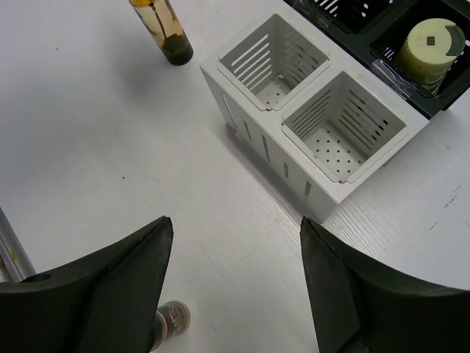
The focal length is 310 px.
Operator: gripper has to go left to reach the pale-capped jar @ <429, 47>?
A: No B: Yes
Robot: A
Operator: Compute the depth of the pale-capped jar @ <429, 47> in camera coordinates.
A: 264 millimeters B: 376 millimeters
Robot: A
